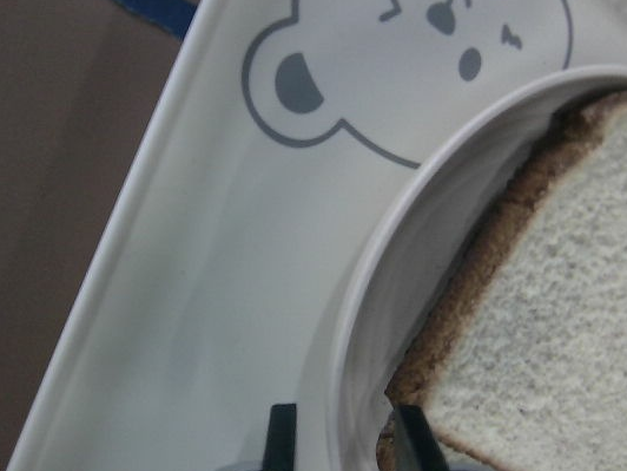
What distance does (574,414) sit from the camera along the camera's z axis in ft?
0.580

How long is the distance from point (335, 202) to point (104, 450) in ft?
0.324

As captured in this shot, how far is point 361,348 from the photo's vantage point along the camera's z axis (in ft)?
0.567

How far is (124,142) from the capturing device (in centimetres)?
14.7

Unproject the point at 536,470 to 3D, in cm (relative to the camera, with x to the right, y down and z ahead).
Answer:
(7.2, 7.5, 17.5)

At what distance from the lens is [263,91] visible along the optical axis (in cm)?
15.4

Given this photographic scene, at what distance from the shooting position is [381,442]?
0.587ft

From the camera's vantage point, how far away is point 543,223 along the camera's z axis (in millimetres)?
167

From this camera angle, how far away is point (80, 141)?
142mm

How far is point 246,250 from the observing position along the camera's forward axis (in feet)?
0.527

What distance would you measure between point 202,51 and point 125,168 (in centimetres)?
3.8

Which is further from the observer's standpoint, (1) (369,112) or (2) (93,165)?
(1) (369,112)

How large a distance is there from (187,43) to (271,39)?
2.3 cm

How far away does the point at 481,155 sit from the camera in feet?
0.591

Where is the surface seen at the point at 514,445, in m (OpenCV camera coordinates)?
(0.063, 0.066, 0.173)

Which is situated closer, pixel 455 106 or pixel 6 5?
pixel 6 5

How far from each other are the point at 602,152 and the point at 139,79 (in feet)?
0.455

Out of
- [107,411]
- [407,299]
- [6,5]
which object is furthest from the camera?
[407,299]

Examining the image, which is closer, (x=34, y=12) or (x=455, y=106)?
(x=34, y=12)

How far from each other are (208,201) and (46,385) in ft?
0.217

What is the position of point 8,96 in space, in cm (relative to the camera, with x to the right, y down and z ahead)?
(-7.5, -3.4, 13.3)

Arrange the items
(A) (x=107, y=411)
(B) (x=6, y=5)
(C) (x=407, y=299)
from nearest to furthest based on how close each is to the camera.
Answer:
(B) (x=6, y=5)
(A) (x=107, y=411)
(C) (x=407, y=299)

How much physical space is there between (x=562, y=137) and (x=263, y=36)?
99 millimetres
